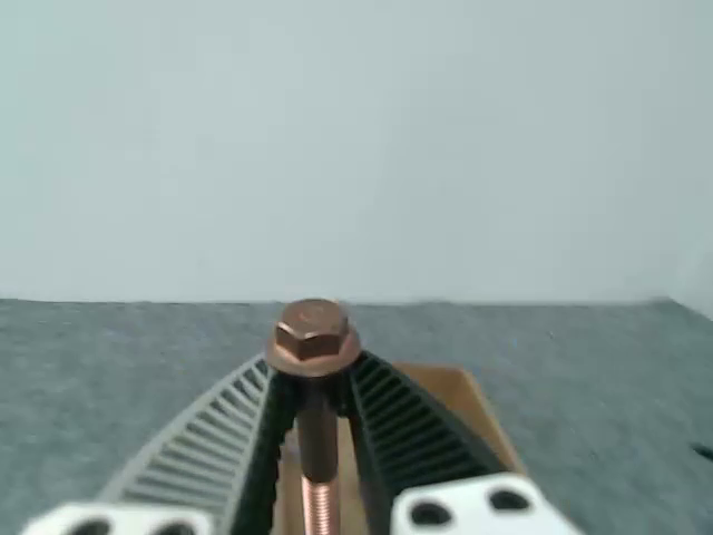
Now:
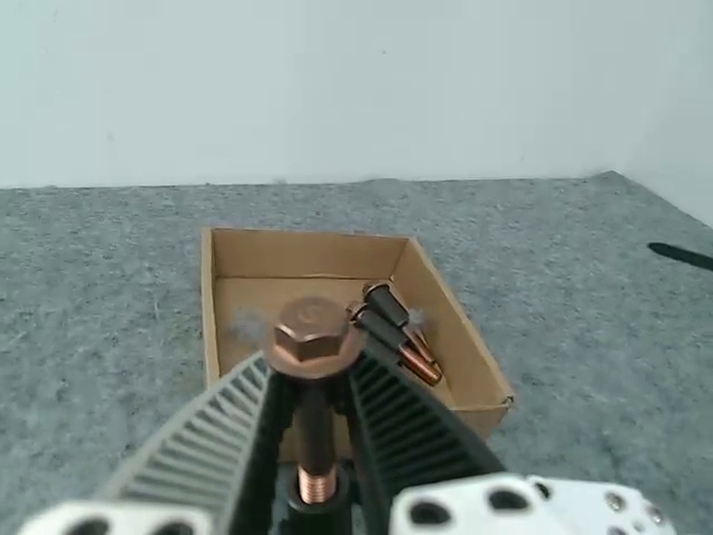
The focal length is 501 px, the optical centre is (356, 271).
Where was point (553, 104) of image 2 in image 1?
[603, 236]
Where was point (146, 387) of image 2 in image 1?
hidden
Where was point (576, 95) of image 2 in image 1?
[627, 228]
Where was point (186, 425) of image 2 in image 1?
on the gripper
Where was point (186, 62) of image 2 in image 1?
[270, 201]
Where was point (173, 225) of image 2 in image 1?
[244, 341]
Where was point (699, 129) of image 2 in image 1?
out of view
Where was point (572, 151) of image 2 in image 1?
[625, 279]
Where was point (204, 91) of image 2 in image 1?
[282, 224]
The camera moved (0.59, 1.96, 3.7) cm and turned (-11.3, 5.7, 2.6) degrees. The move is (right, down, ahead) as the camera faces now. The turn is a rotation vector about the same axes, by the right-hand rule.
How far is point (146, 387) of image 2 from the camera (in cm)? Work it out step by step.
Match in image 1: hidden, so can't triangulate
Depth ≈ 33.3 cm
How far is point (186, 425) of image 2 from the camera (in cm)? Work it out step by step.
Match in image 1: it moves with the camera, so can't triangulate
Depth ≈ 9.3 cm
